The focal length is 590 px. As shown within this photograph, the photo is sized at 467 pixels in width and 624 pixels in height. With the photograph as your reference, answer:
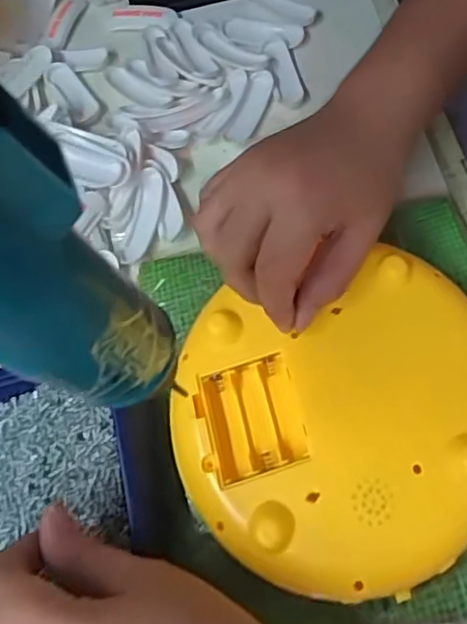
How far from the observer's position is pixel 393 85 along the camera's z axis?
12.18 inches

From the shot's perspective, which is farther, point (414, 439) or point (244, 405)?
point (244, 405)

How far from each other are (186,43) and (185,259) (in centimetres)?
19.9

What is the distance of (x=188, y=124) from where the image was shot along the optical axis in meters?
0.45

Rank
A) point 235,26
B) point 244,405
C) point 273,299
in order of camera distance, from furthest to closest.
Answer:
point 235,26
point 244,405
point 273,299

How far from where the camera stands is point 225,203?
1.010ft

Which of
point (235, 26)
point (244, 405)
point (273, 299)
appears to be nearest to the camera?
point (273, 299)

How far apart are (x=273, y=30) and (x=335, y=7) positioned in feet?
0.21

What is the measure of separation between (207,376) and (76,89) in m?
0.28

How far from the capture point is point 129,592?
0.28m

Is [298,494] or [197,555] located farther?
[197,555]

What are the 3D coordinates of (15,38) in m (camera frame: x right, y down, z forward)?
(-0.191, -0.241, 0.502)

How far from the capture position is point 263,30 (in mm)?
461

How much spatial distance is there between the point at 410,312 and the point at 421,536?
4.27 inches

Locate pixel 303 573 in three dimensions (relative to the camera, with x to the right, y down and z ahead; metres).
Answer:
(0.035, 0.118, 0.312)

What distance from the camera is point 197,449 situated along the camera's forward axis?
335mm

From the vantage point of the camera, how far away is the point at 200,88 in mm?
452

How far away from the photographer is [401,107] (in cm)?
30.0

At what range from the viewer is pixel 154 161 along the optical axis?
43.7 cm

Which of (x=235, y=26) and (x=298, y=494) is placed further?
(x=235, y=26)

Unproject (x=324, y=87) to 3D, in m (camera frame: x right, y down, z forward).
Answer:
(0.072, -0.178, 0.440)

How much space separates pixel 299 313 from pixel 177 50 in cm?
27.9

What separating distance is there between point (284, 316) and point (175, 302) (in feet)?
0.34
